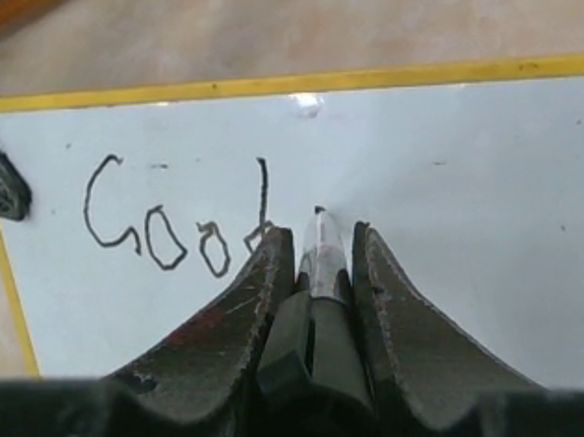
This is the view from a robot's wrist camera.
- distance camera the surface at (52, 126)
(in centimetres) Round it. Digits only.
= 28
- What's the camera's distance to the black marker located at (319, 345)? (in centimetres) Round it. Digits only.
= 10
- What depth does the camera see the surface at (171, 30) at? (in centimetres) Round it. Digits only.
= 50
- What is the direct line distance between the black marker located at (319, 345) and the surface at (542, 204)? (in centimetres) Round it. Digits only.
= 14
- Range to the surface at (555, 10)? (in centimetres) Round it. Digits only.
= 38
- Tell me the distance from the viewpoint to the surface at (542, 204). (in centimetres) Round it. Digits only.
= 21
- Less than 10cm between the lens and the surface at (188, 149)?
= No
